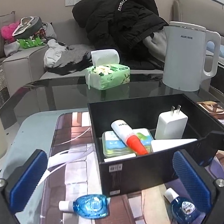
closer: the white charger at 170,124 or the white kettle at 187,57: white charger
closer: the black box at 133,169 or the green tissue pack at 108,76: black box
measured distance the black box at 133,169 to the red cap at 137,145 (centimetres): 5.5
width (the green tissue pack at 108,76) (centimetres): 14.3
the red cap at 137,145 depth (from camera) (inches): 7.6
